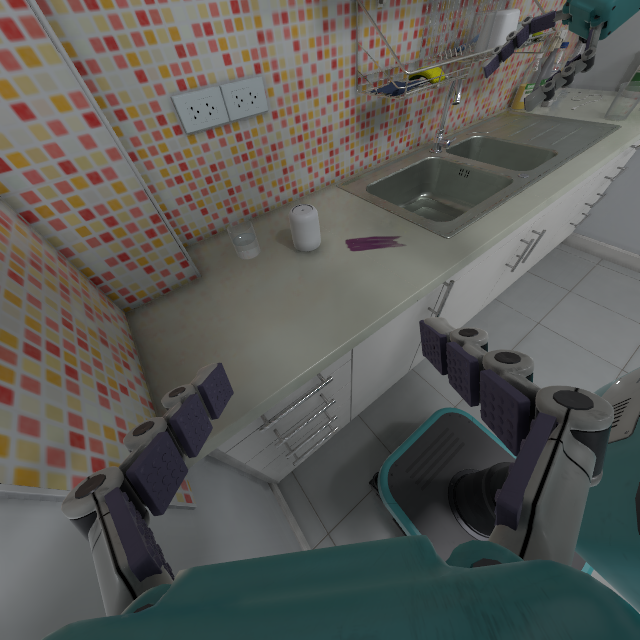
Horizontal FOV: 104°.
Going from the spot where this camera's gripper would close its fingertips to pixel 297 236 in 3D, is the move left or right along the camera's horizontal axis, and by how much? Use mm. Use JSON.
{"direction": "left", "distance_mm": 62}

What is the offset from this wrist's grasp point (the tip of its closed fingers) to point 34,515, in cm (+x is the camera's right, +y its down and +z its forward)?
(-21.7, 12.5, 4.1)

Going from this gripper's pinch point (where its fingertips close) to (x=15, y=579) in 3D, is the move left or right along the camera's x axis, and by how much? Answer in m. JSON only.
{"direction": "left", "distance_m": 0.194}

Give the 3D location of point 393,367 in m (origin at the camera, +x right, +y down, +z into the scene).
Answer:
(0.305, 0.197, 1.036)

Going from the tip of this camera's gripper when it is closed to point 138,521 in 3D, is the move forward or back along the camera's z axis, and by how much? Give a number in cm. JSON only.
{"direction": "back", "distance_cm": 8.0}

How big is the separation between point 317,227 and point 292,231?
0.069 metres

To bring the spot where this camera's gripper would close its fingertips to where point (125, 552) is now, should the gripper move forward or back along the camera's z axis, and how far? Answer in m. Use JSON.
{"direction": "back", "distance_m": 0.090}

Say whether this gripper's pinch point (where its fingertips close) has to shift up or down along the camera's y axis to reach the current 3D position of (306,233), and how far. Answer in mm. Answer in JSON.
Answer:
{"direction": "up", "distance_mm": 253}

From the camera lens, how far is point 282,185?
2.837ft

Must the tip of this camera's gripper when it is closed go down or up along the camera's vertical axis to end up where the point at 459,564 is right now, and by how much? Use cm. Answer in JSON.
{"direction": "down", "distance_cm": 1.9}

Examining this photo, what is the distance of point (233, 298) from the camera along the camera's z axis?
0.629 metres

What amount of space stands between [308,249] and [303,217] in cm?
9.3

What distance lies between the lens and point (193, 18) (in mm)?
527

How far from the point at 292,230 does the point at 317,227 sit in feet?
0.223

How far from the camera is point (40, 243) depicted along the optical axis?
43.7cm

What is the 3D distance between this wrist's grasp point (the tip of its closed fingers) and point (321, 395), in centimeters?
59.7

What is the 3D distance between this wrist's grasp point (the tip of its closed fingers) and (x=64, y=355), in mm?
370

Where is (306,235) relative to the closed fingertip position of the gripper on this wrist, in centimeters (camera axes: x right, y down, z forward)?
(-3.7, -24.9, 51.9)

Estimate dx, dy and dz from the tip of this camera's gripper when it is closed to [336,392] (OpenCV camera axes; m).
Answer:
(0.052, 0.209, 0.648)

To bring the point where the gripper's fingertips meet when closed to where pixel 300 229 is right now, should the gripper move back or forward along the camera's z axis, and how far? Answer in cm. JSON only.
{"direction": "forward", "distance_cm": 50.7}
